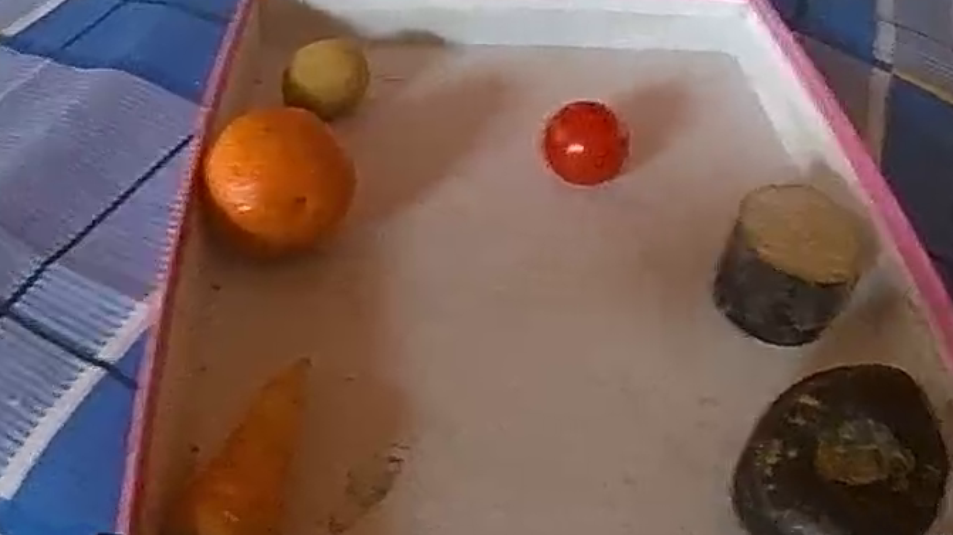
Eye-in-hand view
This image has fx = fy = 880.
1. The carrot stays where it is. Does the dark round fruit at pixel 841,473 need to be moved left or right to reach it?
Left.
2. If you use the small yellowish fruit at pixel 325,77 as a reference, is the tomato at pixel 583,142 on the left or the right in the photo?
Right.
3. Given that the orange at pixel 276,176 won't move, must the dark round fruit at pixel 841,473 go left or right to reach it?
Left.
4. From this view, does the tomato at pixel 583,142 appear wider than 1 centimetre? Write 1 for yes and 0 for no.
1
